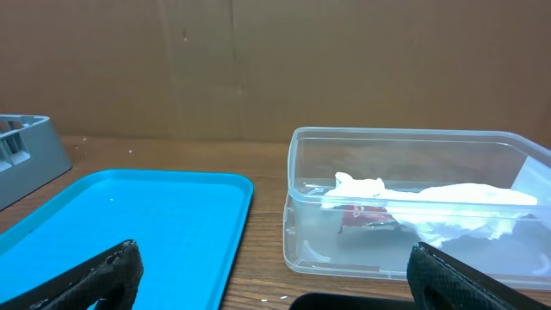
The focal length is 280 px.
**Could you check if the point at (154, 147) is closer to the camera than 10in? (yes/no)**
No

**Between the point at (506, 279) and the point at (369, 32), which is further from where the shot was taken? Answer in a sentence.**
The point at (369, 32) is further.

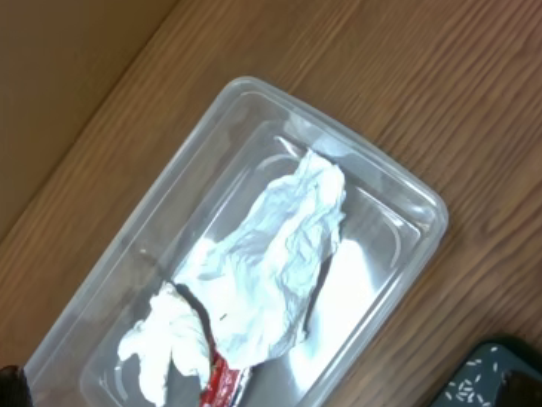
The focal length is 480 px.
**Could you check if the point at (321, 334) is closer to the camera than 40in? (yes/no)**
Yes

